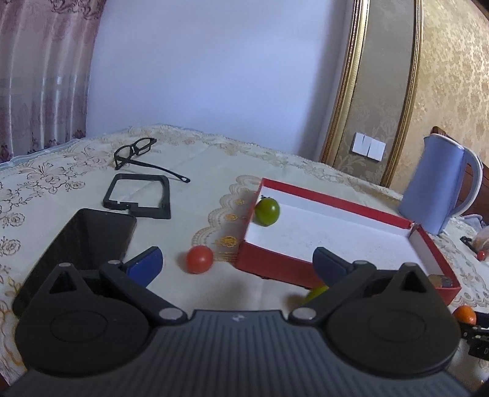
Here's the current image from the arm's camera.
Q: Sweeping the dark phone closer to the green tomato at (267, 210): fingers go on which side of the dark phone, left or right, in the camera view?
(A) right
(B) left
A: B
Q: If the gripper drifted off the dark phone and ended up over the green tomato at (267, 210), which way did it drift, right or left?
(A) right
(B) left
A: A
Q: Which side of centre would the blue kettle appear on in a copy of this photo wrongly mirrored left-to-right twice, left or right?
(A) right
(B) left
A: A
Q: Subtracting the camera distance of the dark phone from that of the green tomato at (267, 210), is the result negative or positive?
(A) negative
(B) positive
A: B
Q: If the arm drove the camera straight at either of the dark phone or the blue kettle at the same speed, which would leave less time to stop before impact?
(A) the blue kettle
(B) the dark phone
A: B
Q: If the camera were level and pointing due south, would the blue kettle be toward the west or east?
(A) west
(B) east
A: A
